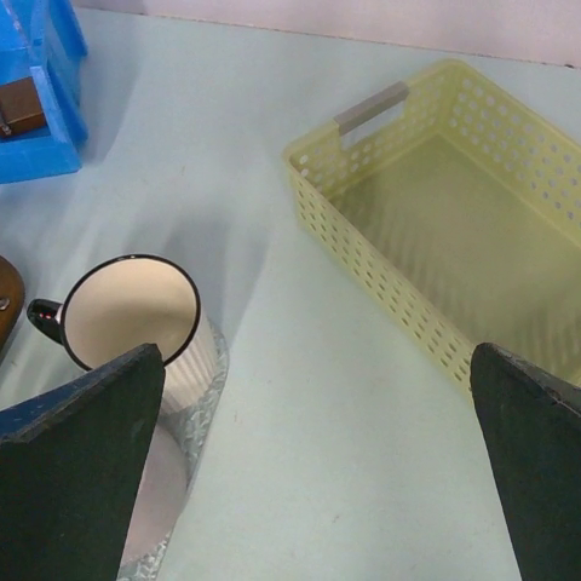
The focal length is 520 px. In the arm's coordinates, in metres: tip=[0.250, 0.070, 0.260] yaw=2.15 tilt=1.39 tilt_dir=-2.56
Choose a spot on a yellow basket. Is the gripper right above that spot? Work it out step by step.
Yellow basket: at (513, 251)
Spot straight below the gripper: (323, 489)
Gap right in the picture ≈ 0.175 m
Gap up in the picture ≈ 0.206 m
Picture right, in the arm's axes = (cos(yaw), sin(yaw)) = (cos(2.15), sin(2.15)) = (-0.547, 0.837)
Picture up, in the arm's axes = (-sin(yaw), cos(yaw)) = (-0.837, -0.547)
Move = gap right * picture right + gap up * picture up = 0.175 * (-0.547, 0.837) + 0.206 * (-0.837, -0.547) = (-0.268, 0.034) m
Goal = tip + move = (0.250, 0.070) + (-0.268, 0.034) = (-0.018, 0.104) m
Length of the move = sqrt((-0.268)^2 + 0.034^2) = 0.270 m
Lined up (within 0.02 m)? 0.270 >= 0.02, so no
